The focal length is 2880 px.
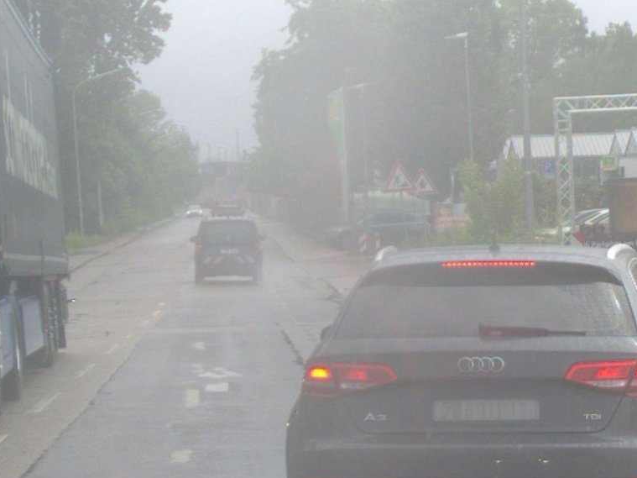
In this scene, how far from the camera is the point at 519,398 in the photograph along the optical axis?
11.4 meters

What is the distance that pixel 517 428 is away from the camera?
37.0ft

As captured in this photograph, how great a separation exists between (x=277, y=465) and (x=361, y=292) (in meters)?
0.75

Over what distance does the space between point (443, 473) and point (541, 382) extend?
52 centimetres

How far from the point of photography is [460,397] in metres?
11.4

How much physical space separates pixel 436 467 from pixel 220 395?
898 mm

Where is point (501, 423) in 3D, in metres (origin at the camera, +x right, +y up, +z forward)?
(0.72, -0.72, 11.25)

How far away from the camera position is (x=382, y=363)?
37.2 ft

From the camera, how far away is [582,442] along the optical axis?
11.3 metres

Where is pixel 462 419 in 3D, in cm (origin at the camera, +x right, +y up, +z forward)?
(57, -71, 1145)

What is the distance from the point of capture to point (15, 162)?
25.2m

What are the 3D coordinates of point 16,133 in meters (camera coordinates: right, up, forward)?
(-2.65, 0.92, 25.40)

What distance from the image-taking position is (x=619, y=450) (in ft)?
36.9

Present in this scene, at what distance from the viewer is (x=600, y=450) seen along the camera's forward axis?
36.8ft

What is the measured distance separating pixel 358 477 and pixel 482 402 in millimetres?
575

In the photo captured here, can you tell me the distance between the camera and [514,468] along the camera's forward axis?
1111 centimetres

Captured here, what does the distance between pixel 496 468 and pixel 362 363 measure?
67cm
